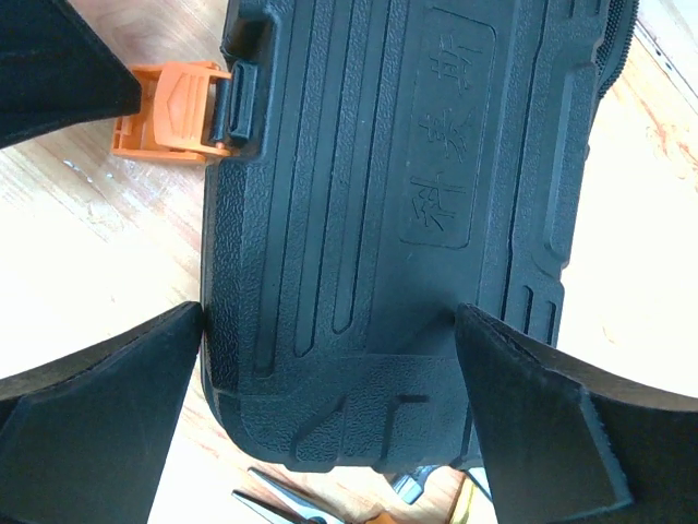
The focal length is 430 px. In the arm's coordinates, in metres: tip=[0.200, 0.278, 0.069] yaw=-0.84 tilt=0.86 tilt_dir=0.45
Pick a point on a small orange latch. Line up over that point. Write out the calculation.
Small orange latch: pixel (166, 133)
Spot straight below the gripper: (327, 314)
Error right in the picture ≈ -0.054 m
Error up in the picture ≈ 0.064 m
Picture right, in the arm's axes = (cos(yaw), sin(yaw)) = (cos(-0.84), sin(-0.84)) = (0.667, -0.745)
Picture up, in the arm's axes = (-sin(yaw), cos(yaw)) = (0.745, 0.667)
Move = error right × picture right + error up × picture up = -0.054 × (0.667, -0.745) + 0.064 × (0.745, 0.667) = (0.012, 0.083) m
Goal = tip + move = (0.200, 0.278) + (0.012, 0.083) = (0.212, 0.361) m
Distance to move = √(0.012² + 0.083²) = 0.084 m
Lined up to begin with (within 0.02 m)? 0.084 ≥ 0.02, so no
